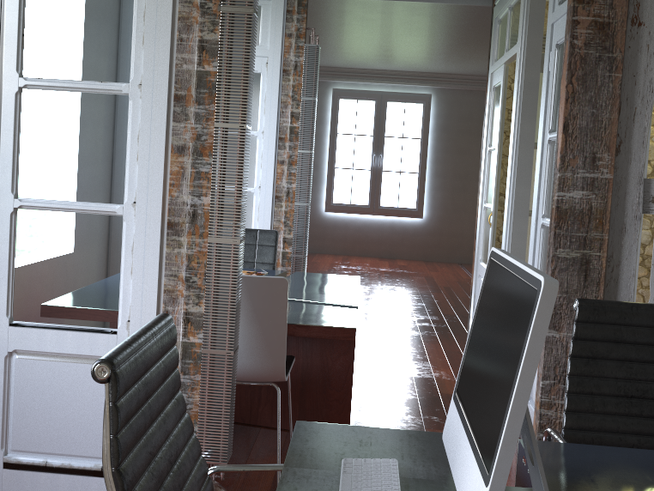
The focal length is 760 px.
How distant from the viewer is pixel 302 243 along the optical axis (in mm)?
5821

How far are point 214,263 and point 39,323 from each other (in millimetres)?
704

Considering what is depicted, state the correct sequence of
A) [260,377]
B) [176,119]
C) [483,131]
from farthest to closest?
[483,131], [260,377], [176,119]

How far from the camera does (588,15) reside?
244 centimetres

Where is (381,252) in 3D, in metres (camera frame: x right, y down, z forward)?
(0.89, 0.12, 12.37)

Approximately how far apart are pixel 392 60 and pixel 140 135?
28.5 ft

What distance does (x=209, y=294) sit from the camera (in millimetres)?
2678

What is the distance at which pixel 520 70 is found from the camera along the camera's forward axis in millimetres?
4700

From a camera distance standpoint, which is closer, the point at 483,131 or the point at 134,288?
the point at 134,288

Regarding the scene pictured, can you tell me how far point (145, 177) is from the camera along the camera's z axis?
8.78 feet

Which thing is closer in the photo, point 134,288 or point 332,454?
point 332,454

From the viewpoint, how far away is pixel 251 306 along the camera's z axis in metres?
3.07

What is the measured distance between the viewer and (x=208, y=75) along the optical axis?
2618 mm

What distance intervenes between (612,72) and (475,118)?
387 inches

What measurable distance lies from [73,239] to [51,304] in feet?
0.82

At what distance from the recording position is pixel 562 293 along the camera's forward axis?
2.53 metres

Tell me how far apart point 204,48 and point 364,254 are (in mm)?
9861

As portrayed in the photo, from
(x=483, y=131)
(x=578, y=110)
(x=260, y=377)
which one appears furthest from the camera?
(x=483, y=131)

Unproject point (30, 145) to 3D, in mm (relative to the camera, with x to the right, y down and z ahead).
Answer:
(-1066, -360, 2715)

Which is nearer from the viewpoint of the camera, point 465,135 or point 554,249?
point 554,249

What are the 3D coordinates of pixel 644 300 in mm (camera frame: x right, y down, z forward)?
(2515, 436, 6042)

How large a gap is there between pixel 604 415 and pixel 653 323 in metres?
0.31

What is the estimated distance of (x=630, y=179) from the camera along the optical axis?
252 centimetres
